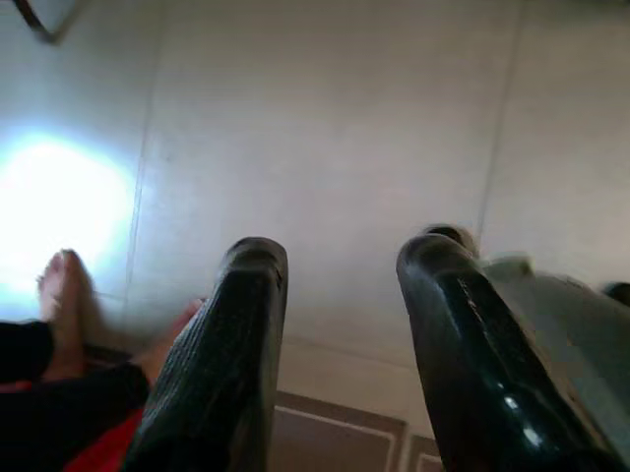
Operator: So is point (267,222) further from the camera than 100 cm, would you say? Answer yes or no.
Robot: no
Operator: what is the distance from camera to point (118,250) minus the distance to point (465,330)
Use a full sentence.
Robot: Taking point (465,330) as the reference, point (118,250) is farther away by 68 cm.
Operator: I'm trying to figure out if point (137,132) or point (410,251) is closer to the camera. Which? Use a full sentence.
Robot: Of point (137,132) and point (410,251), the shallower in depth is point (410,251).
Operator: Straight-line distance, point (410,251) to point (137,132)? Use a full sentence.
Robot: A string stretched from point (410,251) to point (137,132) would measure 75 cm.
Operator: Can you tell how far point (161,119) is from the camera? Use a full sentence.
Robot: The estimated depth of point (161,119) from the camera is 72 cm.
Operator: What depth would a depth sensor at the camera report for point (133,278)? Use a full sentence.
Robot: The estimated depth of point (133,278) from the camera is 75 cm.
